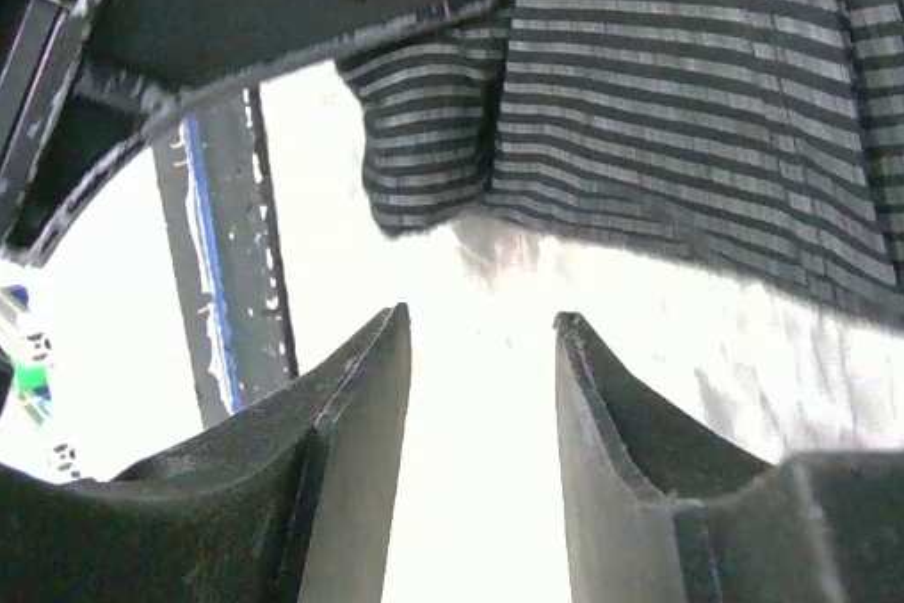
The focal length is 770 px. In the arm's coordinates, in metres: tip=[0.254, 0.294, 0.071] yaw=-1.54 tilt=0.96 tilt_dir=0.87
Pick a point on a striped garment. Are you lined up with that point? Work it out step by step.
Striped garment: at (863, 34)
Spot straight below the gripper: (664, 259)
Offset right in the image: about 0.051 m
Offset up in the image: about 0.054 m
Image right, in the arm's axes = (cos(yaw), sin(yaw)) = (cos(-1.54), sin(-1.54)) = (0.031, -1.000)
Image up, in the arm's axes = (-sin(yaw), cos(yaw)) = (1.000, 0.031)
Move = offset right * image right + offset up * image up = 0.051 * (0.031, -1.000) + 0.054 * (1.000, 0.031) = (0.056, -0.049) m
Target = tip + move = (0.254, 0.294) + (0.056, -0.049) = (0.310, 0.245) m
Distance to move = sqrt(0.056^2 + (-0.049)^2) = 0.074 m
Lined up (within 0.02 m)? 0.074 >= 0.02, so no
